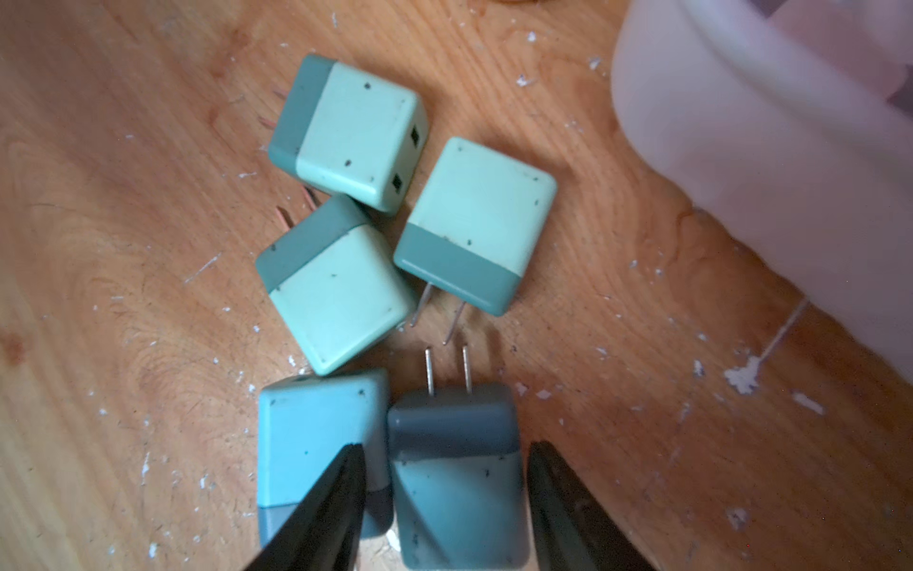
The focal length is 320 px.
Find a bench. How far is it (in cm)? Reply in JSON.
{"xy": [148, 248], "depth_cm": 14.8}
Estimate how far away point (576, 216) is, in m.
0.123
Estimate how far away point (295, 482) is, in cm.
9.8
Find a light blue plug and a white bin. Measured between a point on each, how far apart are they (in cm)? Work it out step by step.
Light blue plug: pixel (454, 494), depth ≈ 9.0 cm
White bin: pixel (741, 148), depth ≈ 7.6 cm
Offset across the image ≈ 10.9 cm
Depth offset = 9.0 − 7.6 = 1.4 cm
Total distance = √(offset across the image² + depth offset²) = √(10.9² + 1.4²) = 11.0 cm
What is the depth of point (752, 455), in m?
0.109
